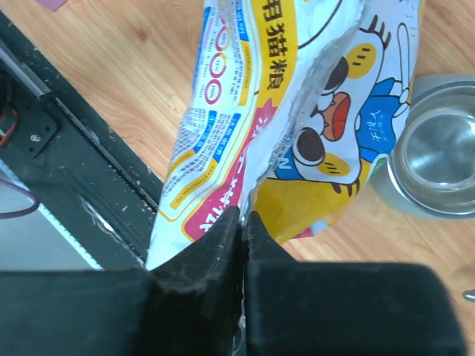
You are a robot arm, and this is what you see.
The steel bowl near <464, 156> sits 0.303 m from the gripper's fingertips.
